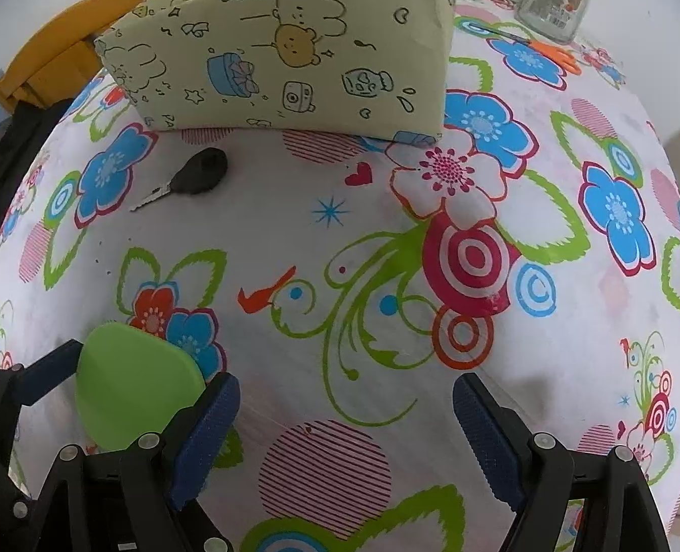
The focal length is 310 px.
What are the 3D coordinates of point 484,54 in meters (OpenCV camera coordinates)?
(0.124, -0.197, 0.199)

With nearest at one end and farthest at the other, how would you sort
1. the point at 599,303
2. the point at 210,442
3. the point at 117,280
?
1. the point at 210,442
2. the point at 599,303
3. the point at 117,280

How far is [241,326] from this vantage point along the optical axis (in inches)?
5.36

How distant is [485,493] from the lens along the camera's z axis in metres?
0.103

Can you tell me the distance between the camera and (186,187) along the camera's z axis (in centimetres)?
16.1

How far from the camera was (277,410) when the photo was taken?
0.123 m

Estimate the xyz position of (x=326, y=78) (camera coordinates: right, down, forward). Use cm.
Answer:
(-0.7, -9.3, 12.5)

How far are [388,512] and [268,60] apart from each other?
0.212 metres

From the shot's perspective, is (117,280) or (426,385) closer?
(426,385)

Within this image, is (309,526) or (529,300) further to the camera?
(529,300)

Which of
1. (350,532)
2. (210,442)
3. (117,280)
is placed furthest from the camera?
(117,280)

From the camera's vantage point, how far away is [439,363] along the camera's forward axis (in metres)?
0.125

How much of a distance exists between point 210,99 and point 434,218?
5.64 inches

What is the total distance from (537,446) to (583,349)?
0.093m

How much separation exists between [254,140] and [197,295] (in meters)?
0.100

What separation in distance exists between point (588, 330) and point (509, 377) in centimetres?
5.6

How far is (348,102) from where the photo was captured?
137mm

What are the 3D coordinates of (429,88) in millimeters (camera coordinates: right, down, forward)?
(39, -84, 115)

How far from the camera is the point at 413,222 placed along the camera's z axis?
0.147 meters

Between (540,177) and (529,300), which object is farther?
(540,177)

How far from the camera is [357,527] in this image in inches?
4.05

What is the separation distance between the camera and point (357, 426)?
11.9cm

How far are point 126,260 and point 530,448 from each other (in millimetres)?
210
